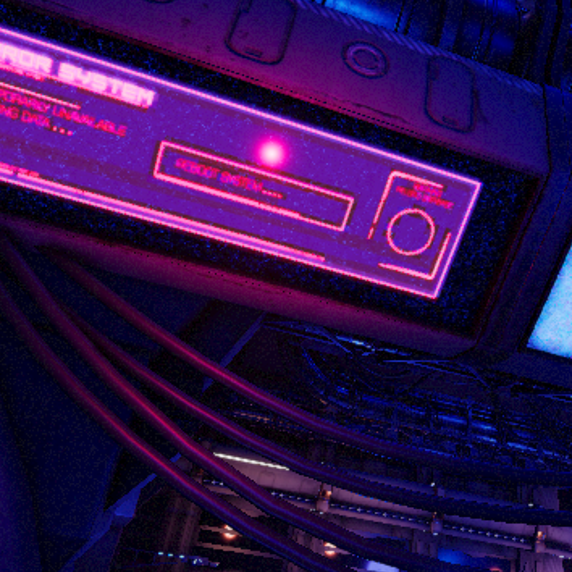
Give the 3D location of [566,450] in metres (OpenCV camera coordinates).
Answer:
(8.74, 4.99, 16.05)

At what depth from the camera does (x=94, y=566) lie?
55.3ft

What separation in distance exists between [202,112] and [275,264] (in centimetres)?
123

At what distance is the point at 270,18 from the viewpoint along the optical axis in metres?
3.56

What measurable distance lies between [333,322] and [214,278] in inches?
41.5

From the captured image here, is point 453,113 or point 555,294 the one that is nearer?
point 453,113

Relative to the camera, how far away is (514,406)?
71.8 ft

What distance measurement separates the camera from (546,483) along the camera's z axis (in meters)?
4.18

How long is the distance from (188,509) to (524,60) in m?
20.5

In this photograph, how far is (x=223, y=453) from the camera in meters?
21.5

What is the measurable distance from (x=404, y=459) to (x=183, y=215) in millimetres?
2444

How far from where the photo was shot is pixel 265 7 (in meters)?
3.59

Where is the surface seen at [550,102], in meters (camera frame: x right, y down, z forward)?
(2.16, -1.50, 3.87)

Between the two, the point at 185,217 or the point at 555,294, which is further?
the point at 555,294

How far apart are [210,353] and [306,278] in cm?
318

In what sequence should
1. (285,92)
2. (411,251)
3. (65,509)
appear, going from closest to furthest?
(285,92)
(411,251)
(65,509)

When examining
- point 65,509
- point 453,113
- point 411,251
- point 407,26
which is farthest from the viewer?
point 65,509

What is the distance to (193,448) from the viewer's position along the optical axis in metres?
3.60

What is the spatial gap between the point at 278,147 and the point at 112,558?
17.5 metres

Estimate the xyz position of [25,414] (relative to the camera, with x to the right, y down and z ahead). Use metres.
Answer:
(-2.53, 1.21, 5.61)

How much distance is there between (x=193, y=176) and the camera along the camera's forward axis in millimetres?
3693

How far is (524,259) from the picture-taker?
3.88 meters
